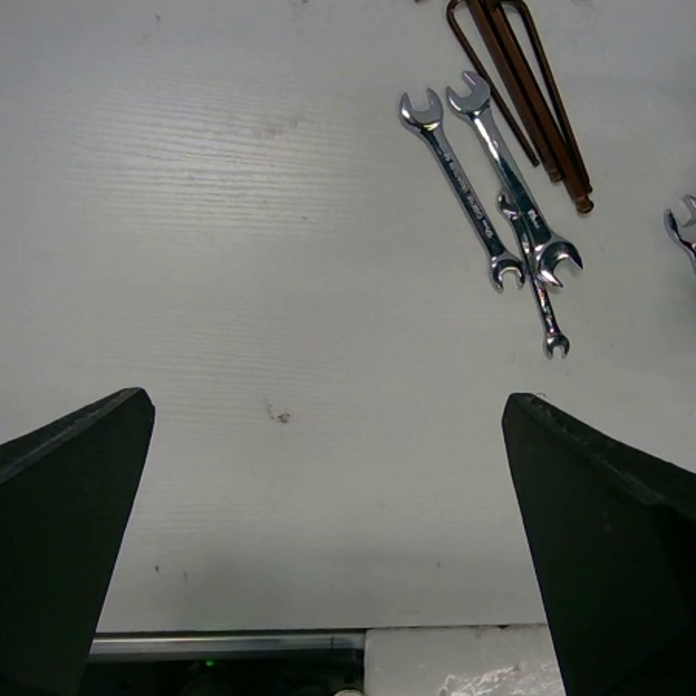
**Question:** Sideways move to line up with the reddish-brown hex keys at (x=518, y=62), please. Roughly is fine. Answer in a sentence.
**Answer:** The side offset from the fingertips to the reddish-brown hex keys at (x=518, y=62) works out to 12 centimetres right.

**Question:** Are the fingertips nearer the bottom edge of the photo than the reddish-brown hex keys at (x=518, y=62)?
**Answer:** Yes.

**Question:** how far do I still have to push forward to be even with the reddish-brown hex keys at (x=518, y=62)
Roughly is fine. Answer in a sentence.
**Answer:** The fingertips would come level with the reddish-brown hex keys at (x=518, y=62) after a forward move of 31 centimetres.

